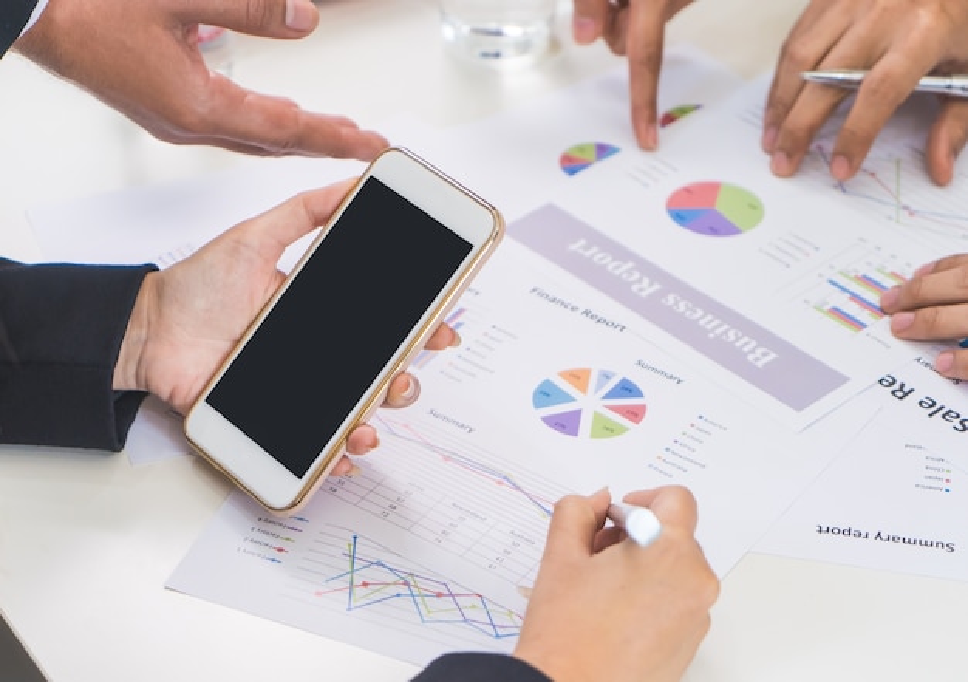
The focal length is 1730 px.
Question: The smartphone @ (342, 330) — real length?
Answer: About 133 mm, I think.

